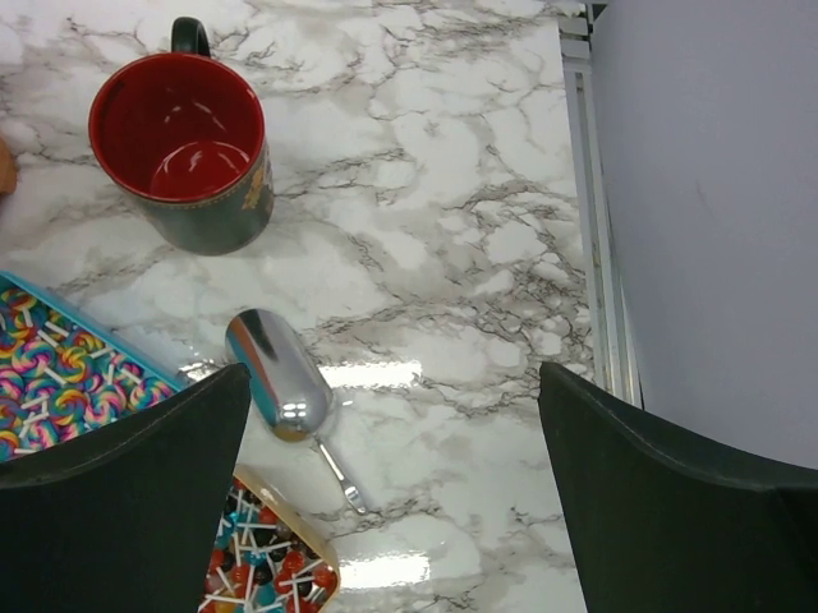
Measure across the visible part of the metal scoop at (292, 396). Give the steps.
True span: about 18.3 cm
Endpoints: (240, 313), (366, 512)
Apparent span = sqrt((366 - 240)^2 + (512 - 313)^2) = 236 px
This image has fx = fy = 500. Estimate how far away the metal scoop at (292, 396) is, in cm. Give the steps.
Depth = focal length * true span / apparent span = 500 * 18.3 / 236 = 38.8 cm
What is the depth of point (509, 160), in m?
0.482
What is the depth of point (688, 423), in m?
0.424
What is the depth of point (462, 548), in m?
0.403
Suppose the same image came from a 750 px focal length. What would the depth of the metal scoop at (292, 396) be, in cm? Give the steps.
Depth = focal length * true span / apparent span = 750 * 18.3 / 236 = 58.2 cm
